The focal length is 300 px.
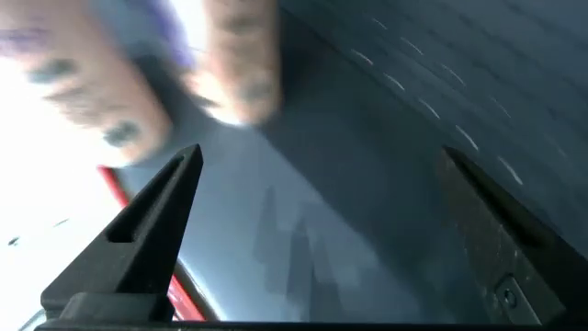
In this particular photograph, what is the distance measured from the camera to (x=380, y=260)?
25.8 centimetres

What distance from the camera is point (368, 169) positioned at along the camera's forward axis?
0.296 meters

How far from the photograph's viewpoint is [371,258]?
259 mm

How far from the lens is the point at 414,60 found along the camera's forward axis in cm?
28.6

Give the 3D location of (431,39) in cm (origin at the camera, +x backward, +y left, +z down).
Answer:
(-26.4, -12.1, -11.1)

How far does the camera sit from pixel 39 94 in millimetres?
205

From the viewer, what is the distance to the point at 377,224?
0.272 metres

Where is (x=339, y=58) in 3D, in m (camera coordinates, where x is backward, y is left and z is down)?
(-0.350, -0.053, -0.124)

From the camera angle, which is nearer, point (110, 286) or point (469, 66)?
point (110, 286)

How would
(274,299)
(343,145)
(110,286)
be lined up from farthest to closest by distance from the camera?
1. (343,145)
2. (274,299)
3. (110,286)

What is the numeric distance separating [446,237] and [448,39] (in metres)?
0.171

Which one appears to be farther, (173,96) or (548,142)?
(173,96)

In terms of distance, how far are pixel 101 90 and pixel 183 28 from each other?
81 mm

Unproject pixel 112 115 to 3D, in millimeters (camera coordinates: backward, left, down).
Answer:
(-256, 155, -42)

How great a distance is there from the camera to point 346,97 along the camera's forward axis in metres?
0.334

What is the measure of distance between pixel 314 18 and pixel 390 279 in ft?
0.954

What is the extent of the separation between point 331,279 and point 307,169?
103 millimetres

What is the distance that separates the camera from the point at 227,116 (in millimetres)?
315

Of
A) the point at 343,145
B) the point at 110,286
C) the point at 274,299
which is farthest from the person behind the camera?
the point at 343,145

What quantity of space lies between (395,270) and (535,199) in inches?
6.07

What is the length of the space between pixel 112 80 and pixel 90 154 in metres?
0.081

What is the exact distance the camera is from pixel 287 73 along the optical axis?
0.351 meters
